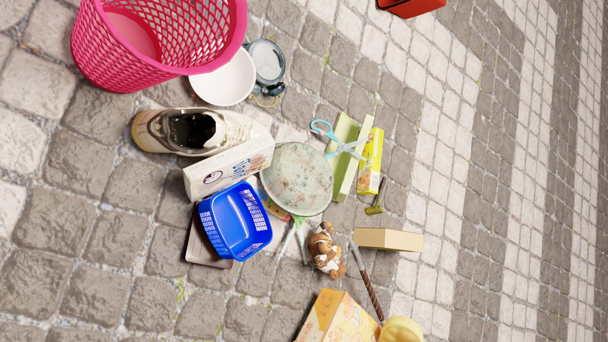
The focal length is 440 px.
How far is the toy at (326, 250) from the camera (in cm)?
84.4
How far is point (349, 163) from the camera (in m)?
0.87
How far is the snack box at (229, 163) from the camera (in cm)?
69.7
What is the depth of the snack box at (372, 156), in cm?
96.2
